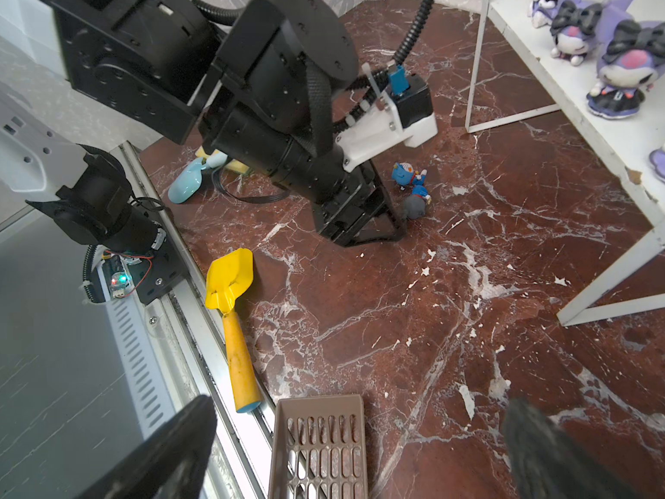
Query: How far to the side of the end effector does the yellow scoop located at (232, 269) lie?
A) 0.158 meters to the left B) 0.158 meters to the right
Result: A
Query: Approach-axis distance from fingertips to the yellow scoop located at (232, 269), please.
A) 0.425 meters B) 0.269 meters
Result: B
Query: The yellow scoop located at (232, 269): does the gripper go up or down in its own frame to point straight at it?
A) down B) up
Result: A
